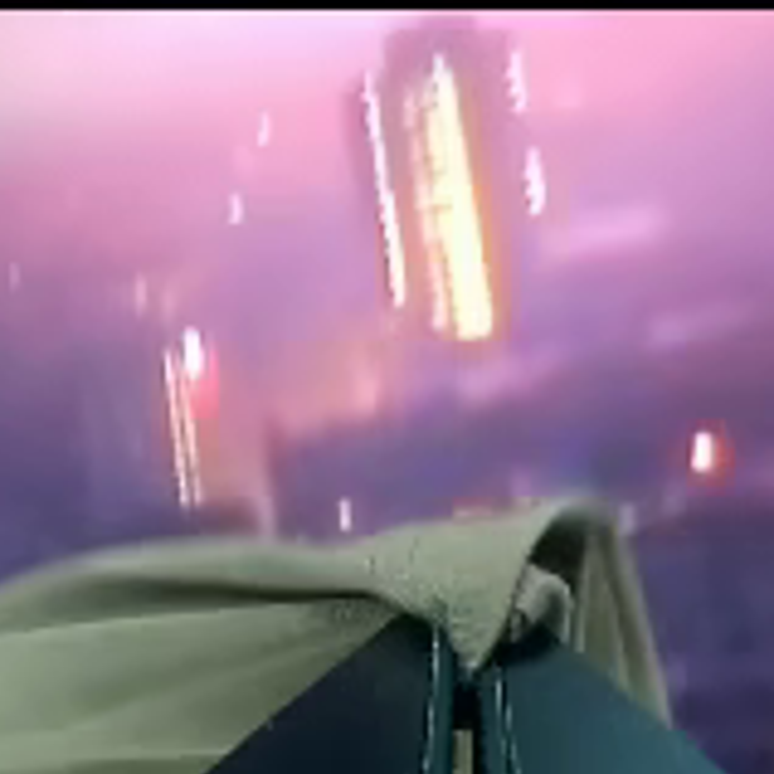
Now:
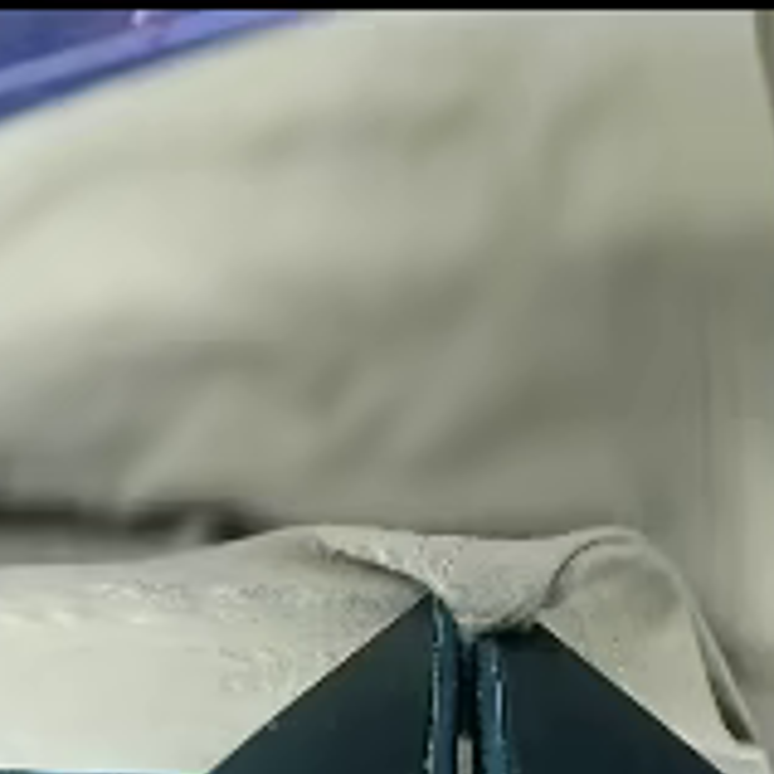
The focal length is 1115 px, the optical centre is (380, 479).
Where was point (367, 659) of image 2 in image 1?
on the gripper
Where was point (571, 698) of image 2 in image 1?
on the gripper
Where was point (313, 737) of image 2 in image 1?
on the gripper
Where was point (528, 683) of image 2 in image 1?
on the gripper
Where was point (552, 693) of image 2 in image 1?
on the gripper
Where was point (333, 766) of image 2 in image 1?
on the gripper
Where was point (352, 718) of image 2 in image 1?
on the gripper
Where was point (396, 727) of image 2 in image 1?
on the gripper
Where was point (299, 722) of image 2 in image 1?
on the gripper
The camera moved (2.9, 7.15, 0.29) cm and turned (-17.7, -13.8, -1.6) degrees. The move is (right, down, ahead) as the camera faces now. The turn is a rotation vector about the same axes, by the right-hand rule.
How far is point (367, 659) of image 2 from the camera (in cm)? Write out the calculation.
In image 1: it moves with the camera, so can't triangulate
Depth by eye ≈ 14.4 cm
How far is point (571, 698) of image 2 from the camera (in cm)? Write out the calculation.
In image 1: it moves with the camera, so can't triangulate
Depth by eye ≈ 13.1 cm
